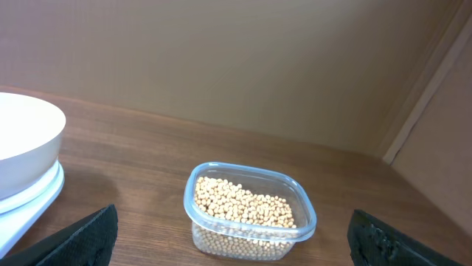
Suppose someone pokes the white scale at <25, 205> so it slides right in the picture; does it go away from the centre or toward the centre of the frame? Toward the centre.
If the robot shifts sideways to the camera's right, does it go toward or away from the white scale at <25, 205>? Away from.
